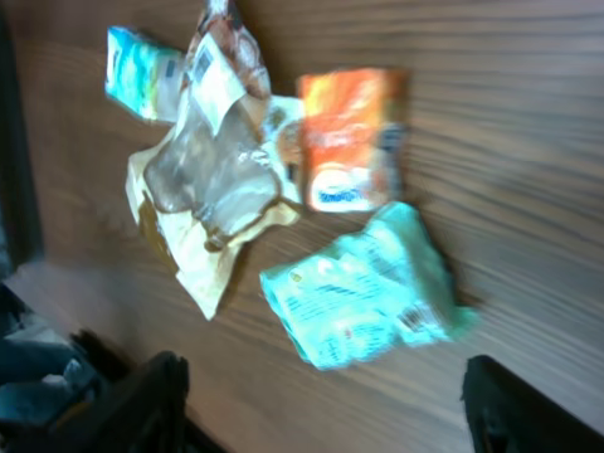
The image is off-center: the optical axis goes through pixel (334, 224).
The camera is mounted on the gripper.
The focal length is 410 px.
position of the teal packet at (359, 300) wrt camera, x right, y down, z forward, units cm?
(1.4, 4.3, 23.6)
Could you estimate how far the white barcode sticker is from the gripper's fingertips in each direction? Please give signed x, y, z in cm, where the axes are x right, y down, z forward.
(-7.0, -11.7, 15.4)
